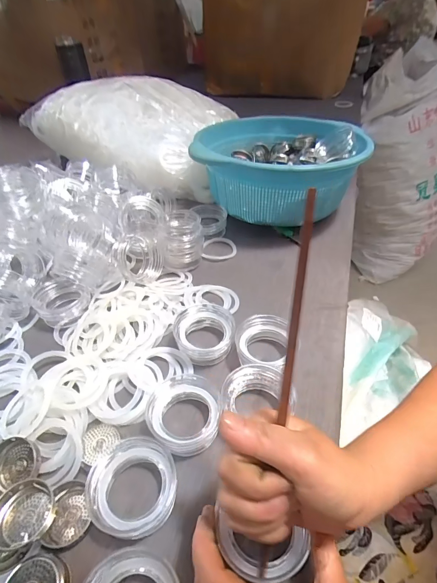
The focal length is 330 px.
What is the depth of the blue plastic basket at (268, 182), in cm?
58.5
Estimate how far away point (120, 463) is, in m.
0.263
